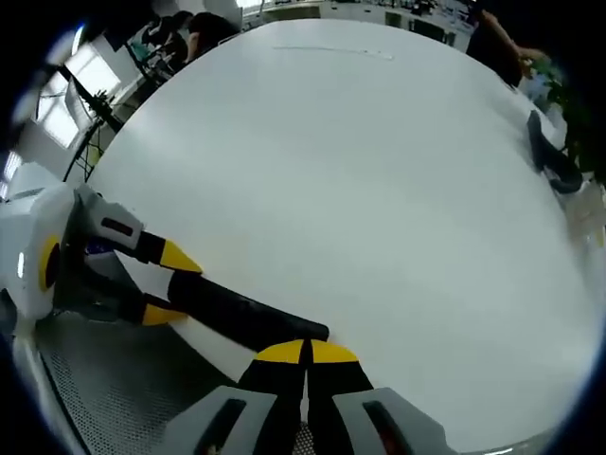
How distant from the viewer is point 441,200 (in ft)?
0.516

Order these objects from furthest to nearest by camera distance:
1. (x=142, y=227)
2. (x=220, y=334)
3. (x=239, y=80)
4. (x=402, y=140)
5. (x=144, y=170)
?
(x=239, y=80), (x=144, y=170), (x=402, y=140), (x=220, y=334), (x=142, y=227)

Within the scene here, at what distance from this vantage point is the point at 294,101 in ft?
0.734

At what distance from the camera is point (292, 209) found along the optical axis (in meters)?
0.176

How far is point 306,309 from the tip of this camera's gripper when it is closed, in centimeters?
2.5

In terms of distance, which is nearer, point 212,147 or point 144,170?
point 212,147

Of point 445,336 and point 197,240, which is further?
point 197,240

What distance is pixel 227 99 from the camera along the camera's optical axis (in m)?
0.256

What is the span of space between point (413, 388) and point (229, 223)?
0.225m

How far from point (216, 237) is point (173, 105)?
0.397 metres

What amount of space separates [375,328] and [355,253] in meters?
0.062

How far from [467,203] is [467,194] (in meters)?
0.011

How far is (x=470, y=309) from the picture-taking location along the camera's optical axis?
125 millimetres

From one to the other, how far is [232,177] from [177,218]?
8.1 cm

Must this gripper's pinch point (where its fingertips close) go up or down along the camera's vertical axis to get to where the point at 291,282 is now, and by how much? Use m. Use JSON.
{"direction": "up", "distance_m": 0.024}

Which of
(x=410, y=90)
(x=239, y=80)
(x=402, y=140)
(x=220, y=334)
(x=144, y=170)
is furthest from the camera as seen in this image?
(x=239, y=80)

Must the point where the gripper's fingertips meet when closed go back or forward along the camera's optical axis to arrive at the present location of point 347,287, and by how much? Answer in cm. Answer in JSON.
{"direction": "forward", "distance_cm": 2.3}

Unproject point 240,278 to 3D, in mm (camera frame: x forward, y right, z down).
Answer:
(166, -56, 30)

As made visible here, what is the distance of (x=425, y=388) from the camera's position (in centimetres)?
11.3

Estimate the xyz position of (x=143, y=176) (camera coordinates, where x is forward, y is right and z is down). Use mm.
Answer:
(239, -268, -111)

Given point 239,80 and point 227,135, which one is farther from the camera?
point 239,80

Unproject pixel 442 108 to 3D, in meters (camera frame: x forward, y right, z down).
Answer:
(0.192, 0.207, -0.202)

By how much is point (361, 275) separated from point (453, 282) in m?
0.086

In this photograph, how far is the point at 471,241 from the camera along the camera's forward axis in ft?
0.464

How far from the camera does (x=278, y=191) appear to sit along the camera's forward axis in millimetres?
184

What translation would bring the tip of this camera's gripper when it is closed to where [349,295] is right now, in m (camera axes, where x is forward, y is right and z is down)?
(0.021, 0.024, -0.015)

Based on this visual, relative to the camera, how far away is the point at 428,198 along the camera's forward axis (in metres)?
0.160
